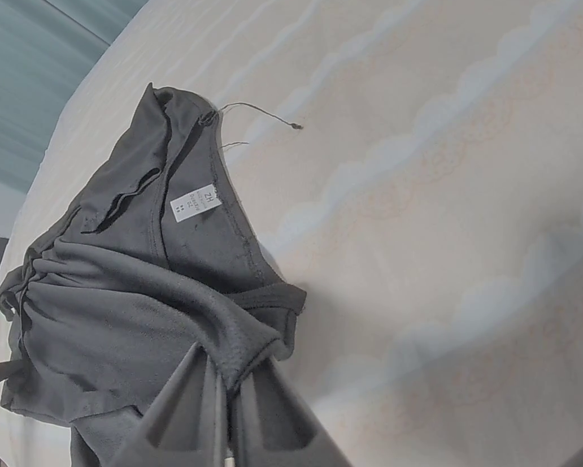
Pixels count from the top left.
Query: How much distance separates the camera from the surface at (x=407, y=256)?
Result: 4.6 inches.
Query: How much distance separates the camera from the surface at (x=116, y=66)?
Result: 22.9 inches.
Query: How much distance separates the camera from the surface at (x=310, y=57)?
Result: 7.1 inches.
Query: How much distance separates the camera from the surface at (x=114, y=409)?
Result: 6.4 inches.
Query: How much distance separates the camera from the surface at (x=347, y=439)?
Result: 4.1 inches.
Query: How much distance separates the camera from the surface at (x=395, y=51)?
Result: 5.7 inches.
